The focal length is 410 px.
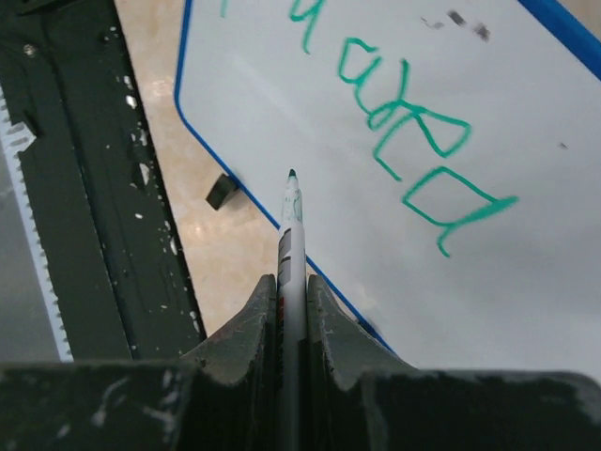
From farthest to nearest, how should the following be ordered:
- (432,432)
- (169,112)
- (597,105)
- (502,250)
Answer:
(169,112) → (502,250) → (597,105) → (432,432)

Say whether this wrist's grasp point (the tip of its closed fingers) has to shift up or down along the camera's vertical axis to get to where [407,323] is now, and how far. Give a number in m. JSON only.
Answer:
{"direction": "down", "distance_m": 0.040}

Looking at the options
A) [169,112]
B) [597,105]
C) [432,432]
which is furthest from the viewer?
[169,112]

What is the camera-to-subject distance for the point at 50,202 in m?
0.35

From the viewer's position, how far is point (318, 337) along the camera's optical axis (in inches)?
3.37

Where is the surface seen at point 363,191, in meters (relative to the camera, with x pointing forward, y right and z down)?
(0.218, 0.034, -0.018)

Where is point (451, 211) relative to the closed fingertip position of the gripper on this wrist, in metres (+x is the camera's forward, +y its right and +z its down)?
(0.037, 0.071, -0.028)

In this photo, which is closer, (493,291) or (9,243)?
(493,291)

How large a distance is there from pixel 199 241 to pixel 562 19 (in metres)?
0.28

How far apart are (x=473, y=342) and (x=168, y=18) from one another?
0.33 meters

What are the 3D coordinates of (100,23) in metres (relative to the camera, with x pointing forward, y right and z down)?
(0.345, -0.170, -0.171)

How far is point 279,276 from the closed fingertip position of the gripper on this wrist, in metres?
0.01

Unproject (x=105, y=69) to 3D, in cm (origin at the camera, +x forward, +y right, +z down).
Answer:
(34.4, -16.4, -13.2)

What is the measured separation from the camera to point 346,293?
0.922ft

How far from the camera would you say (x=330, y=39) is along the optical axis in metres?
0.18

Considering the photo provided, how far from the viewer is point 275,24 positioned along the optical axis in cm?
20.0

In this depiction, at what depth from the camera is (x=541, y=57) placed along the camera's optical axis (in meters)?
0.13

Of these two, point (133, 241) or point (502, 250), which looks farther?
point (133, 241)

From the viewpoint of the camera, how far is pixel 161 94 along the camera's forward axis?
1.111 ft

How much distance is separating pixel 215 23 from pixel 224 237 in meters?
0.16

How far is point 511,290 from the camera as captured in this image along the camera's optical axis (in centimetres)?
18.5

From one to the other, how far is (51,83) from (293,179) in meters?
0.29

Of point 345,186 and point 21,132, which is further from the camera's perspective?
point 21,132

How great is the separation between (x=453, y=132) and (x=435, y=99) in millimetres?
15

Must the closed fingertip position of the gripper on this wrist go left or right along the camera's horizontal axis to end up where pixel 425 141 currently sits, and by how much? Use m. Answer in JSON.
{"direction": "right", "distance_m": 0.056}

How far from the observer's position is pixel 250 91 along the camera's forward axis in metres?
0.24

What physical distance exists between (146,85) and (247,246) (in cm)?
15.9
